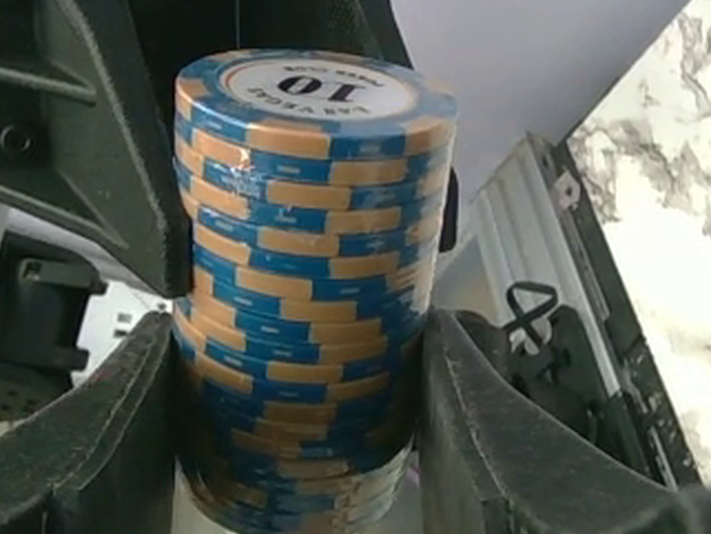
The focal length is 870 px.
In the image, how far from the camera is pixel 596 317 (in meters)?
0.63

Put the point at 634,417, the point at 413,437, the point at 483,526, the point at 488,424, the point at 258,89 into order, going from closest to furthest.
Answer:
the point at 483,526, the point at 488,424, the point at 258,89, the point at 413,437, the point at 634,417

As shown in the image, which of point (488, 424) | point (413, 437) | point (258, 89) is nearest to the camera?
point (488, 424)

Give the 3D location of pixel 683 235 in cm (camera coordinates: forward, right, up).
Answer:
(57.3, 21.6, 2.1)

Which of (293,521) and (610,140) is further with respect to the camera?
(610,140)

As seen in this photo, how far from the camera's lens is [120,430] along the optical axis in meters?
0.09

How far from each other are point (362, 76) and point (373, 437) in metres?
0.05

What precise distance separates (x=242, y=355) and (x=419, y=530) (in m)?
0.65

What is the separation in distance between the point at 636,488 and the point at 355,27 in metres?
0.10

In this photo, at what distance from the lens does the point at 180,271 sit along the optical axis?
0.12 meters

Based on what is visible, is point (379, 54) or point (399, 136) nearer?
point (399, 136)

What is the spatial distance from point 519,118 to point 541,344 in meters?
0.22

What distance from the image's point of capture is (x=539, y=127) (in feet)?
2.54

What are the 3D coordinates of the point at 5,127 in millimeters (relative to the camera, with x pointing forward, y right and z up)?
(166, -68, 27)

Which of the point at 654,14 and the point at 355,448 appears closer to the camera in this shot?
the point at 355,448

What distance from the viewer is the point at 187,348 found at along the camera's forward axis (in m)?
0.12

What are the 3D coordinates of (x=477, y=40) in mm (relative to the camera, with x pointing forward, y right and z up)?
(707, 100, 186)

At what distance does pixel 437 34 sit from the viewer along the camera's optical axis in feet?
2.30

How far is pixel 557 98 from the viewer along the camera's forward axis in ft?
2.46

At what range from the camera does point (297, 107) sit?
0.11 meters

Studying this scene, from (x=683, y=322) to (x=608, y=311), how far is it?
0.07m

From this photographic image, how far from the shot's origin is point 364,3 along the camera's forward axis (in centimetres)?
15.2
